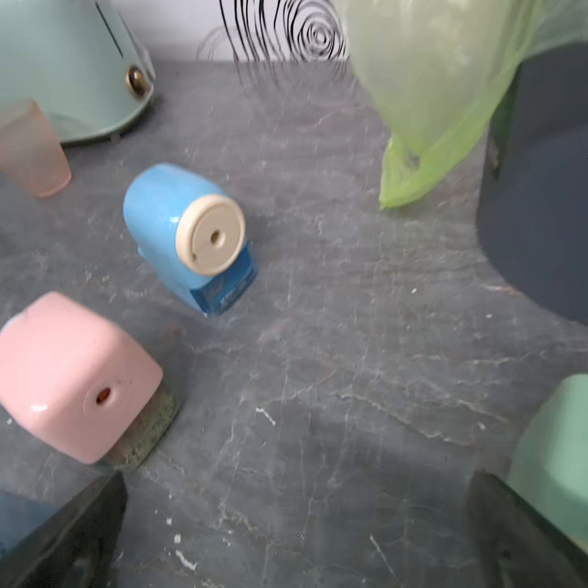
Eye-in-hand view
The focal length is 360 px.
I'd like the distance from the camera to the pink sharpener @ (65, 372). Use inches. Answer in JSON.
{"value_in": 6.2}
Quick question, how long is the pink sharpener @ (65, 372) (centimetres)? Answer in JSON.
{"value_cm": 7.9}
